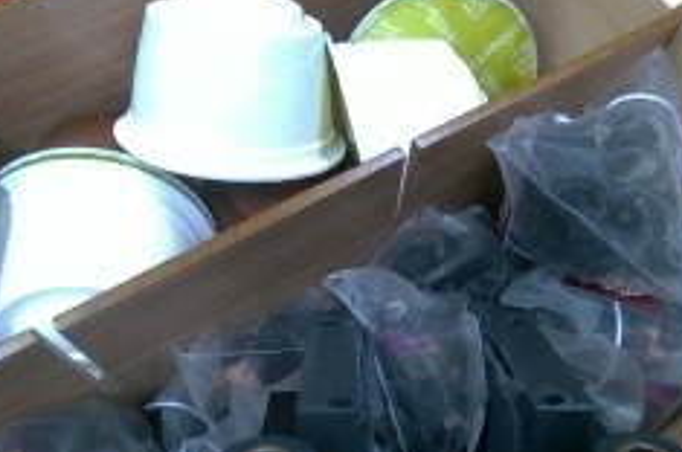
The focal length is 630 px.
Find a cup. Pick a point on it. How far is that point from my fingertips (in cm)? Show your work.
Where the fingertips would meet: pixel (411, 346), depth ≈ 11.2 cm
Cup: pixel (227, 117), depth ≈ 12.7 cm
Ahead = object depth − fingertip depth = 12.7 − 11.2 = 1.5 cm
Right of the fingertips ≈ -3.6 cm
Down from the fingertips ≈ -4.5 cm
Straight-line distance = √(ahead² + right² + down²) = √(1.5² + (-3.6)² + (-4.5)²) = 6.0 cm
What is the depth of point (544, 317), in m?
0.12
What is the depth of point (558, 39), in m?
0.16
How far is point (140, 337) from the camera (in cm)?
11.2
